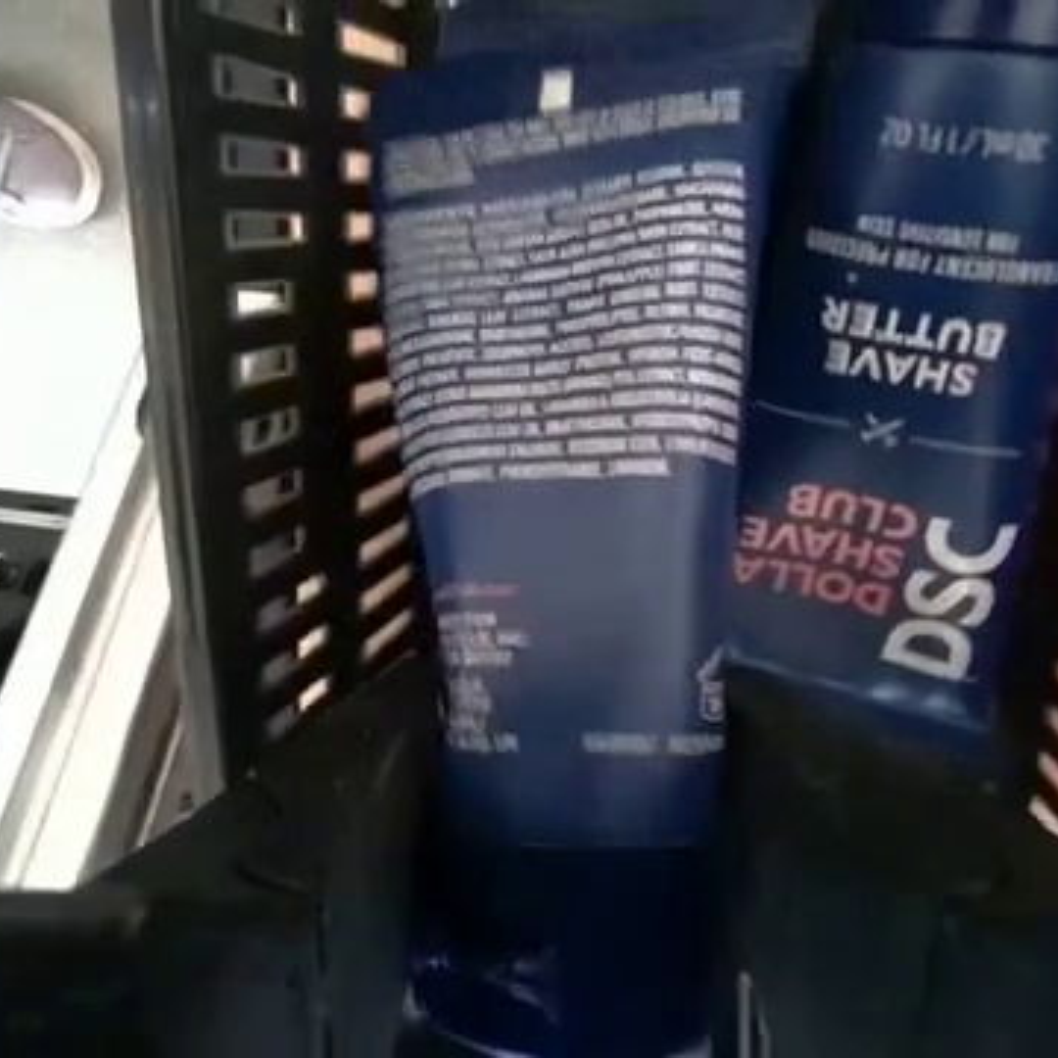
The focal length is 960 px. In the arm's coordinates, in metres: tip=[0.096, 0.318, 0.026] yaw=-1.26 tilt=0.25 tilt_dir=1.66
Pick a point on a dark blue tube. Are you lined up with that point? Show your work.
Dark blue tube: at (562, 439)
Spot straight below the gripper: (565, 694)
Offset right in the picture ≈ 0.001 m
Offset up in the picture ≈ 0.033 m
Picture right, in the arm's axes = (cos(yaw), sin(yaw)) = (cos(-1.26), sin(-1.26)) = (0.306, -0.952)
Picture up, in the arm's axes = (-sin(yaw), cos(yaw)) = (0.952, 0.306)
Move = offset right · picture right + offset up · picture up = 0.001 · (0.306, -0.952) + 0.033 · (0.952, 0.306) = (0.032, 0.009) m
Goal = tip + move = (0.096, 0.318) + (0.032, 0.009) = (0.128, 0.327) m
Length of the move = √(0.032² + 0.009²) = 0.033 m
Lined up (within 0.02 m)? 0.033 ≥ 0.02, so no
